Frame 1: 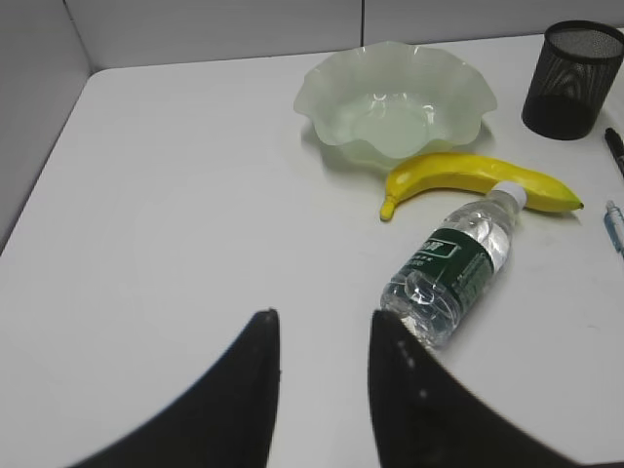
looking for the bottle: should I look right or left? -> right
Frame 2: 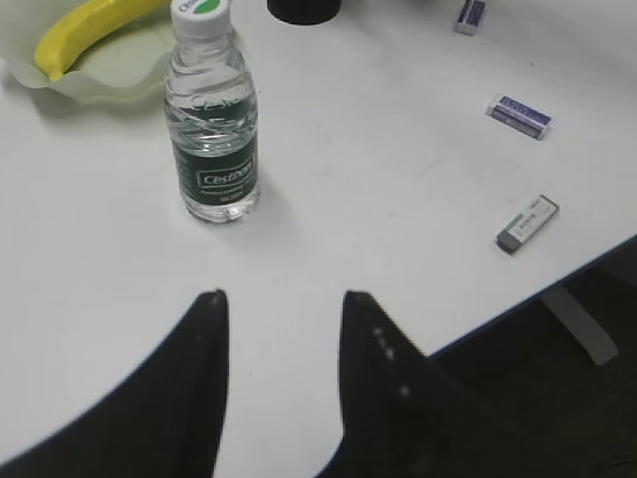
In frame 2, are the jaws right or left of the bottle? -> right
